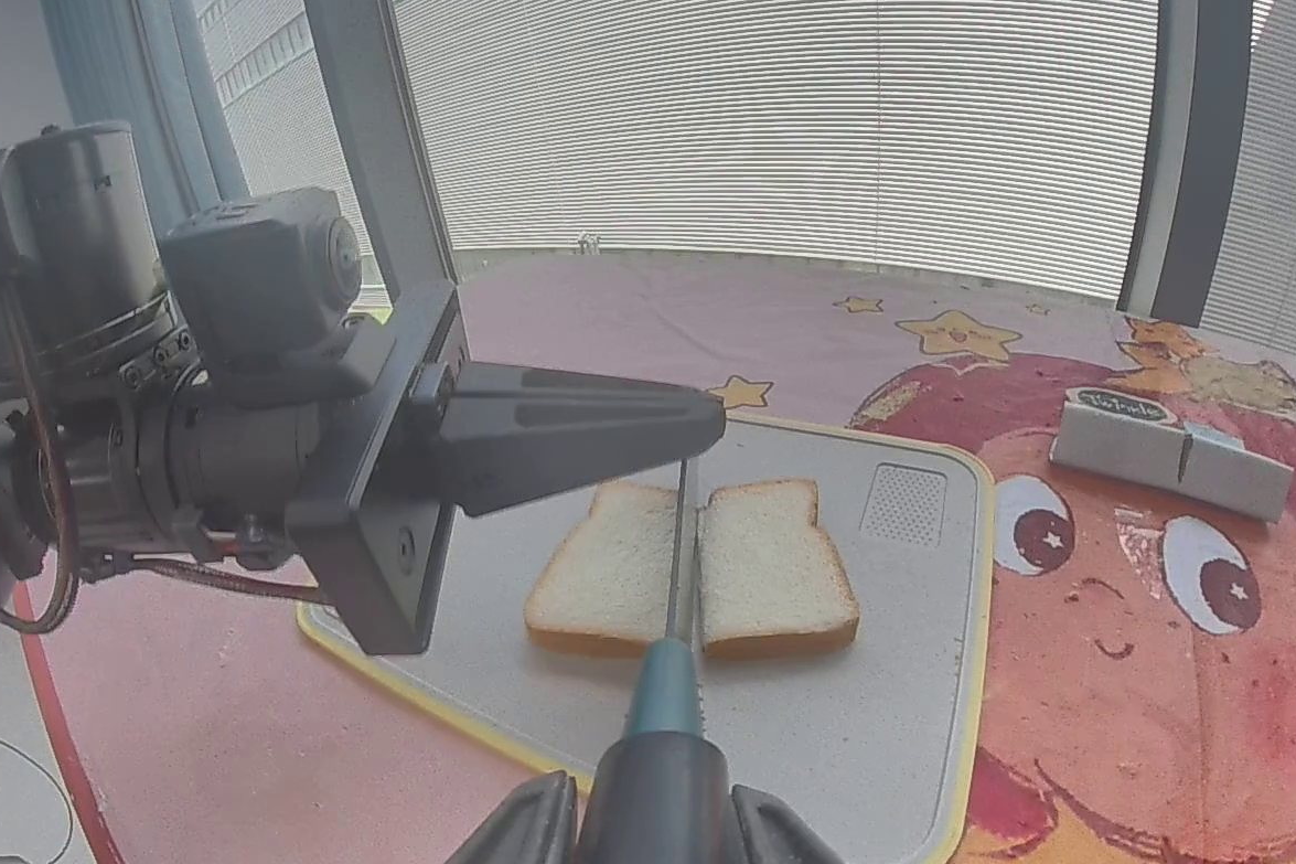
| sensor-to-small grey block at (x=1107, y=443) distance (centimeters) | 21.3 |
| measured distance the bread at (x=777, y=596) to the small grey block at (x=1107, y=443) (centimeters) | 17.3 |
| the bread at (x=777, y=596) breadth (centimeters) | 4.7 |
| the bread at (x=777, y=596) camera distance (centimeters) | 17.9 |
